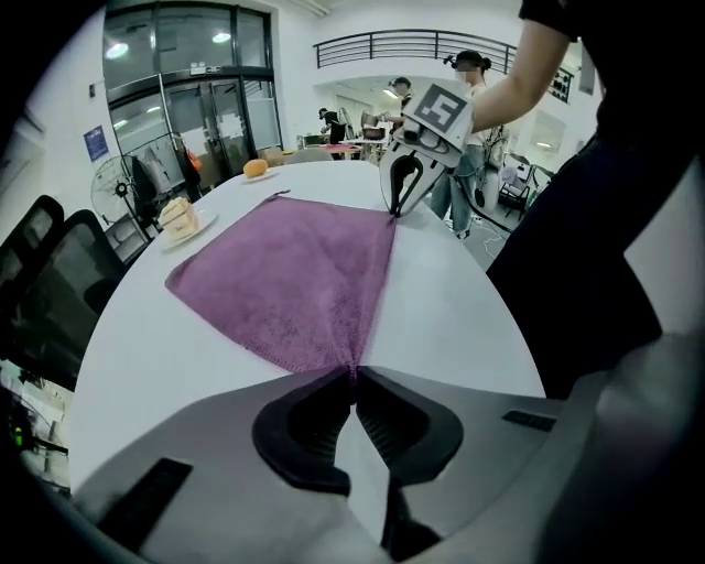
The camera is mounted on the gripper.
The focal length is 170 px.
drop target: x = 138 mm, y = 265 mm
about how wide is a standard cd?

a standard cd is about 12 cm across.

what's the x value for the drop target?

the x value is 138 mm.

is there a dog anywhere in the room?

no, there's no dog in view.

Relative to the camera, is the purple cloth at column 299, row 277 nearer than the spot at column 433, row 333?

nope

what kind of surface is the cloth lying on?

it's lying on a white table with a rounded edge.

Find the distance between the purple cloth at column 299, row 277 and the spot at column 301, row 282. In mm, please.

9 mm

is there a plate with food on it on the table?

yes, there's a plate with food on the left side of the table.

